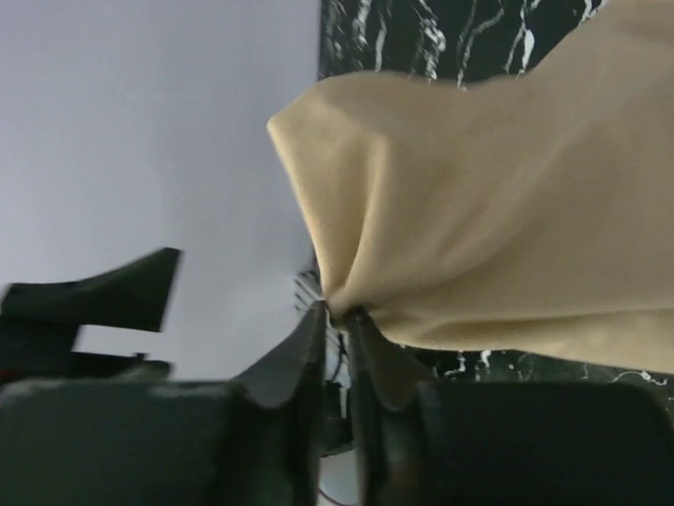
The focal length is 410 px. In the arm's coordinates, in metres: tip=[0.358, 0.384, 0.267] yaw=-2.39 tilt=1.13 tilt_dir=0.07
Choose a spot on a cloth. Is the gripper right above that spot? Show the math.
Cloth: pixel (495, 216)
Going straight down, the gripper lands at: (656, 234)
Gap right in the image ~ 0.012 m (measured parallel to the ground, though from here the point appears left of the landing spot)
Gap up in the image ~ 0.030 m
Image right, in the arm's axes = (cos(yaw), sin(yaw)) = (cos(-2.39), sin(-2.39)) = (-0.731, -0.683)
Image up, in the arm's axes = (-sin(yaw), cos(yaw)) = (0.683, -0.731)
Move = gap right * image right + gap up * image up = 0.012 * (-0.731, -0.683) + 0.030 * (0.683, -0.731) = (0.012, -0.030) m
Target = tip + move = (0.358, 0.384) + (0.012, -0.030) = (0.370, 0.354) m
Distance to move = sqrt(0.012**2 + (-0.030)**2) = 0.032 m
Lined up (within 0.02 m)? 0.032 >= 0.02, so no
